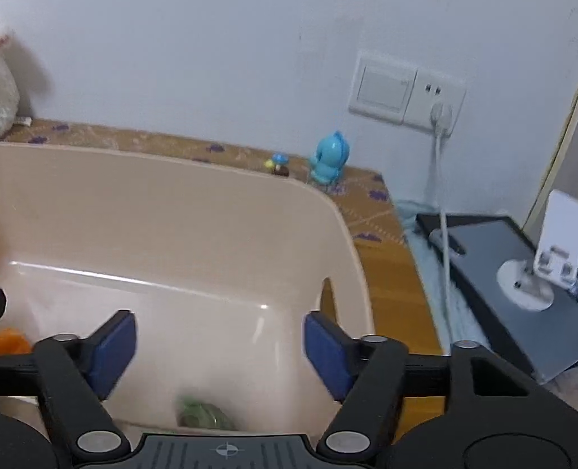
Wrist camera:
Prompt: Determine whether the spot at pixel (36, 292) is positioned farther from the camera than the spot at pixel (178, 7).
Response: no

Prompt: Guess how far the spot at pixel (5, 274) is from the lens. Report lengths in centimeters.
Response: Roughly 31.3 cm from the viewpoint.

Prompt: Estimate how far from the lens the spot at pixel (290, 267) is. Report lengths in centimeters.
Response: Around 32.8 cm.

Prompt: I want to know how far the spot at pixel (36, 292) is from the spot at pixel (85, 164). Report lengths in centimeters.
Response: I get 12.1 cm.

